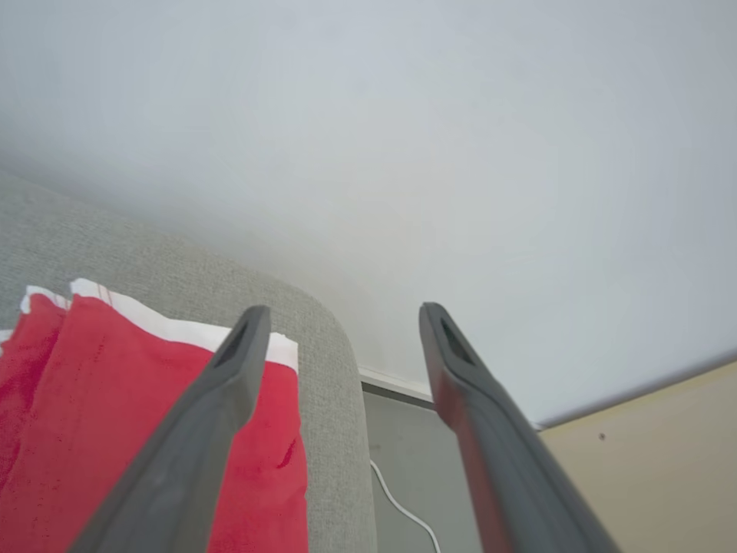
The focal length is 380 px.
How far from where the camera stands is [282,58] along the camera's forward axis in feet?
0.972

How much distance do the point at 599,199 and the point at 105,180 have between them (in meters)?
0.513

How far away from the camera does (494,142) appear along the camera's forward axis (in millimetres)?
362

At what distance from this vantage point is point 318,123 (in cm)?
33.1

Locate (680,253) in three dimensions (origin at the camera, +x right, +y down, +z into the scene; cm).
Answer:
(42.2, -3.2, 51.0)

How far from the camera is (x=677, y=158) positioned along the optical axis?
407 millimetres

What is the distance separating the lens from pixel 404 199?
0.391 m

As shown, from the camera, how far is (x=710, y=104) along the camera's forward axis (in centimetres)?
36.7

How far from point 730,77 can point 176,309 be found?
1.706 feet

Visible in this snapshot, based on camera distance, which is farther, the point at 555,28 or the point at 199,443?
the point at 555,28

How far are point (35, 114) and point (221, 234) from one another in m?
0.177

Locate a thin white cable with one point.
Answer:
(418, 521)

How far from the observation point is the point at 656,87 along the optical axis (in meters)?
0.351

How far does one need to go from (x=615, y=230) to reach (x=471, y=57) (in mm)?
298

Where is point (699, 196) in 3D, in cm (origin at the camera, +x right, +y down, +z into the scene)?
(38.8, -9.4, 44.4)

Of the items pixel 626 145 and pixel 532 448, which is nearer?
pixel 532 448

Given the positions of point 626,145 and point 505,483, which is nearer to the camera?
point 505,483

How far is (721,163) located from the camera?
1.362 feet
